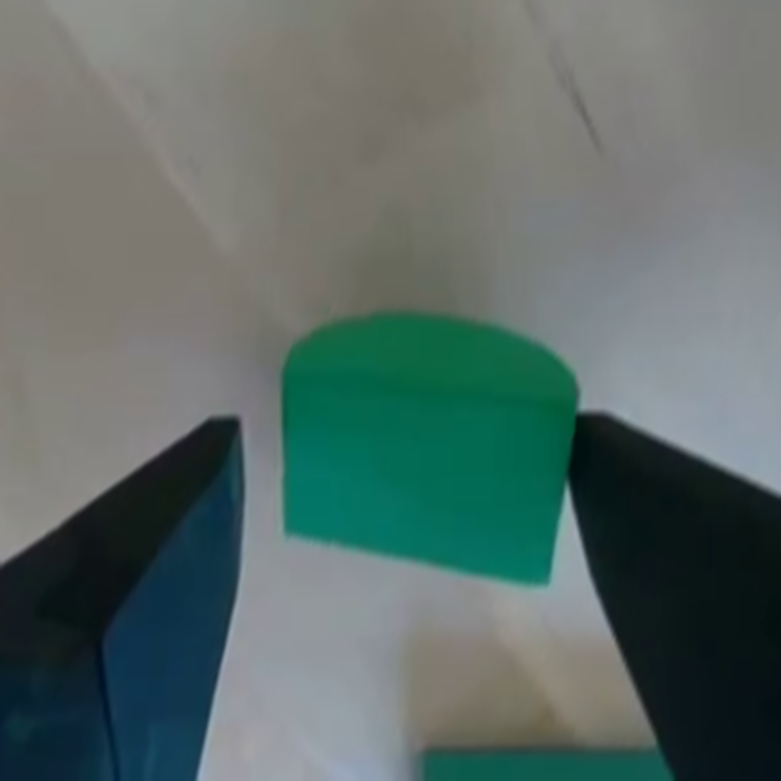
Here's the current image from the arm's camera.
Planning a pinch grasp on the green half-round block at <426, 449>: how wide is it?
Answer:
About 1.5 in.
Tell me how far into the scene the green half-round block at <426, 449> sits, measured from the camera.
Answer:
About 4.3 in.
